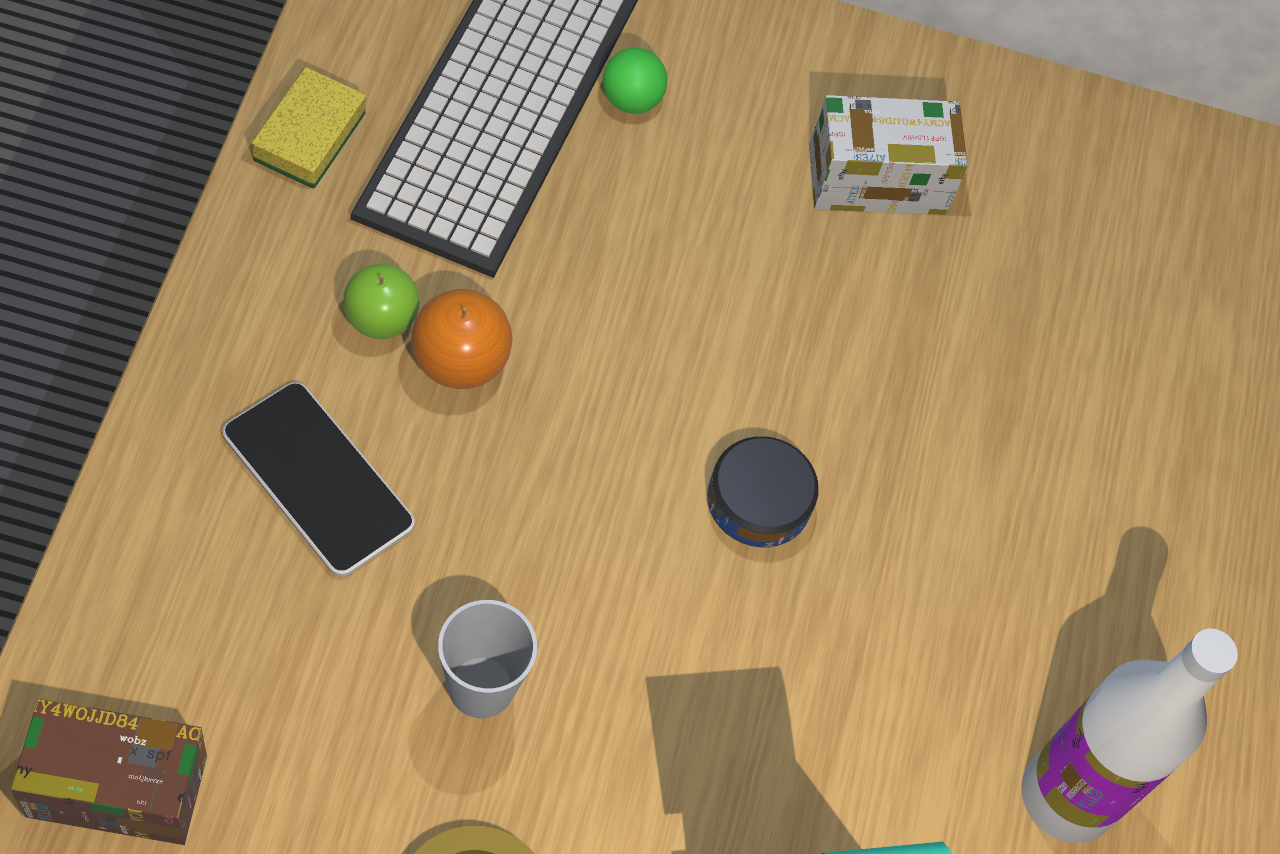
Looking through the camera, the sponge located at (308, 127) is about 5.7 feet away.
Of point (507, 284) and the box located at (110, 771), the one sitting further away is point (507, 284).
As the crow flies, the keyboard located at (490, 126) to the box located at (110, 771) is 2.1 feet.
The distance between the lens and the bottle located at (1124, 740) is 4.6 feet.
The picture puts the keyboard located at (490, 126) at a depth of 5.8 feet.
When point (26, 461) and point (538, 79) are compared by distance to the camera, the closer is point (538, 79).
